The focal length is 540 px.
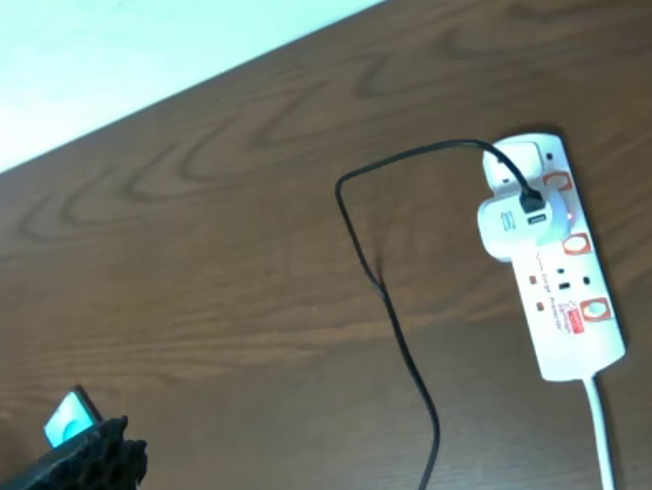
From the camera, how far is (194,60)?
2.116ft

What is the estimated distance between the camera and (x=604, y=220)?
0.429 meters

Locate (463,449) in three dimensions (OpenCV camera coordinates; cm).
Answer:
(11.8, 17.4, 44.8)

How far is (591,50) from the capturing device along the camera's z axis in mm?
461

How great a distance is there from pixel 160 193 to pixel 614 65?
517mm

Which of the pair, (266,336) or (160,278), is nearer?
(266,336)

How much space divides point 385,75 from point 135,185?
0.348 meters

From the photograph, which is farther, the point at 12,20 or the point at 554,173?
the point at 12,20

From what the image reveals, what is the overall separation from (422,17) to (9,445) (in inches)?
28.35

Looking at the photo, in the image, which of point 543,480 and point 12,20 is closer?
point 543,480

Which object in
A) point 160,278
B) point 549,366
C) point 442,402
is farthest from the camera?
point 160,278

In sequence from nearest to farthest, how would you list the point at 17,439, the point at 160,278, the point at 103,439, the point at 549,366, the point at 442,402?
the point at 103,439 → the point at 549,366 → the point at 442,402 → the point at 160,278 → the point at 17,439

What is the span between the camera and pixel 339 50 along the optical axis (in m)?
0.594

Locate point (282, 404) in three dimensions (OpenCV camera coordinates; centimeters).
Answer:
(-4.1, 15.8, 54.1)

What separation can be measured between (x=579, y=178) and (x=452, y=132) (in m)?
0.128

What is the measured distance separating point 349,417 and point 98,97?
49.5 cm

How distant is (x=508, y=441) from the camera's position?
432 millimetres

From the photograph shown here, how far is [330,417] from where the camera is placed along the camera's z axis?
0.513m

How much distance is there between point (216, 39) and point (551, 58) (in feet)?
1.182

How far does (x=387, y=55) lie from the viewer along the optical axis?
56.3 cm

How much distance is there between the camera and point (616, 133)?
0.437 metres

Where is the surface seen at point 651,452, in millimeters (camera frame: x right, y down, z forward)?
(50, 32, 78)

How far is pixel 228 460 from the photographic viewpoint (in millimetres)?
558
